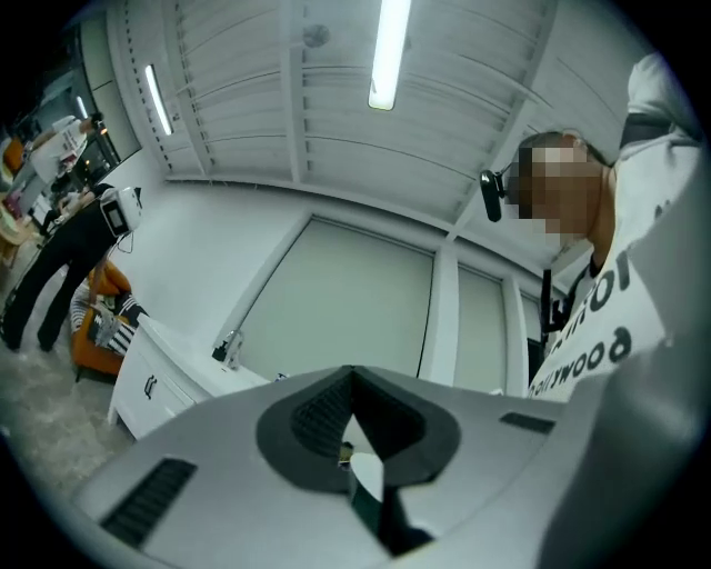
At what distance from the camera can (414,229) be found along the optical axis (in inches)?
71.61

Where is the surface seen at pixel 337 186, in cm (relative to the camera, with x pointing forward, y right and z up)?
(182.2, -19.9, 116.3)

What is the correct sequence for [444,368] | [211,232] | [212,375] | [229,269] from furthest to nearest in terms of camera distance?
[211,232]
[229,269]
[444,368]
[212,375]

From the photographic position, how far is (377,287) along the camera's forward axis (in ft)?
5.291

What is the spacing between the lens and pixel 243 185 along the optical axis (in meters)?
2.110

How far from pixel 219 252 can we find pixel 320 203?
1.260m

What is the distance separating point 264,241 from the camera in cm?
153.5

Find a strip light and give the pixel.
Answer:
(383, 49)

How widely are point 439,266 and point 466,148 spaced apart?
3.935ft

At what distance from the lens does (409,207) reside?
172.6 cm

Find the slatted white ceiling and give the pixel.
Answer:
(243,99)

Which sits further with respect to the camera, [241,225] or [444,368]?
[241,225]

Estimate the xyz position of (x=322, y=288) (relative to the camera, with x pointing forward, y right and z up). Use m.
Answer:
(1.543, -0.291, -0.041)

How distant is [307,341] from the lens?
4.251 feet

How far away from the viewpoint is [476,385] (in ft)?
3.951

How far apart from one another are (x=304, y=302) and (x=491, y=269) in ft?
7.290

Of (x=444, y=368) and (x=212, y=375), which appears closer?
(x=212, y=375)

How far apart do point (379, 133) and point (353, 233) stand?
43.28 inches

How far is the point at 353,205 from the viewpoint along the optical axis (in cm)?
194.0
